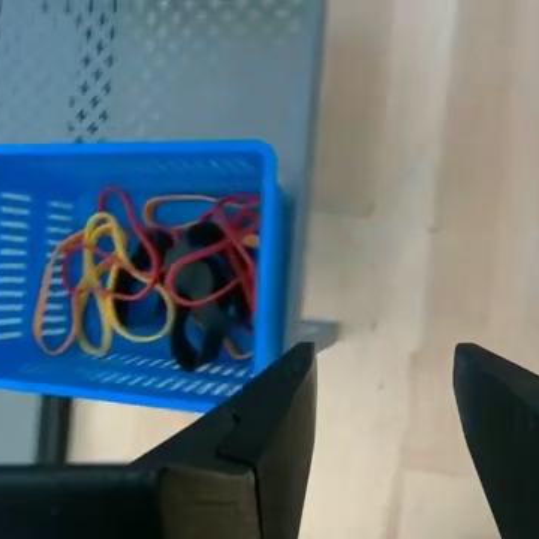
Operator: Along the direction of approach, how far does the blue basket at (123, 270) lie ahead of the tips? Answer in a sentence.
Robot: The along-axis distance from the fingertips to the blue basket at (123, 270) works out to 13.7 cm.
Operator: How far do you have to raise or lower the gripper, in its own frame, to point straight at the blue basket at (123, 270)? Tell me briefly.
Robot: Go 2.7 cm down.
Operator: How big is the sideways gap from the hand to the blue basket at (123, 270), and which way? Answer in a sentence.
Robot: The left-right offset of the blue basket at (123, 270) with respect to the end effector is 12.3 cm left.
